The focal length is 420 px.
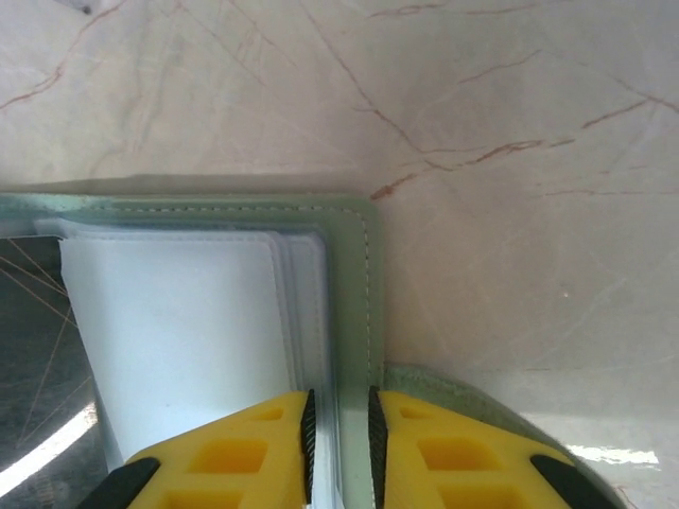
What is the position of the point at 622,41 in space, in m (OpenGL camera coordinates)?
(0.045, 0.034, -0.065)

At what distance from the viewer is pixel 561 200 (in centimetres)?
7.6

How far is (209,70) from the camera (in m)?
0.080

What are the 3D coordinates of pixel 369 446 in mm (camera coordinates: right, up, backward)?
(8, -46, -99)

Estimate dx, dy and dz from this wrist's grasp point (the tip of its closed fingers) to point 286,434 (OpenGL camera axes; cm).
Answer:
(-1.0, 0.5, 2.3)

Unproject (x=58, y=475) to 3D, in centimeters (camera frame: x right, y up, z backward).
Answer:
(-7.7, -6.1, -11.5)

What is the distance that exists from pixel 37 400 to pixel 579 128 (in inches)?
5.43

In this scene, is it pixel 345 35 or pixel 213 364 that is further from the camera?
pixel 213 364

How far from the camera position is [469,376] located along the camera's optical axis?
94 mm

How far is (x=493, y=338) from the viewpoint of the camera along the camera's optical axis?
0.089 metres

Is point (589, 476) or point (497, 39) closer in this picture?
point (497, 39)

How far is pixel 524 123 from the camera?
0.072 meters

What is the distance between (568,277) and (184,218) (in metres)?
0.081

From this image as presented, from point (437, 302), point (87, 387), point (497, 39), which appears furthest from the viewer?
point (87, 387)

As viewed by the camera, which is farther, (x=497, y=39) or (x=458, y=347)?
(x=458, y=347)

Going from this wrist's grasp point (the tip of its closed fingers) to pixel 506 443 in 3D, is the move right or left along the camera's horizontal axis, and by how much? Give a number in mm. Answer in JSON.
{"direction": "right", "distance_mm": 26}

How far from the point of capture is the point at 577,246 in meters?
0.078

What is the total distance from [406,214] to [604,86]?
0.127 ft

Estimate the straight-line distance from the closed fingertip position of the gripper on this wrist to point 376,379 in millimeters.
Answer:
11

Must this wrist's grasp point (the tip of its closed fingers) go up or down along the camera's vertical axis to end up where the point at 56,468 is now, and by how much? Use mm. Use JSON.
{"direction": "down", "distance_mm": 23}

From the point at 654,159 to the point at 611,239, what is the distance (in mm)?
15

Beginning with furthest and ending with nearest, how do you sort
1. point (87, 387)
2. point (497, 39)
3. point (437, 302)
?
point (87, 387), point (437, 302), point (497, 39)

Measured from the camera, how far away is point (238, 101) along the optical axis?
0.081 meters

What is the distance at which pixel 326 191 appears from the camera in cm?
8.5

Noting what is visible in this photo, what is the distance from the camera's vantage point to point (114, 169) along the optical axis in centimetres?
9.3

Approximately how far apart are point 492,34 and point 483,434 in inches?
2.62
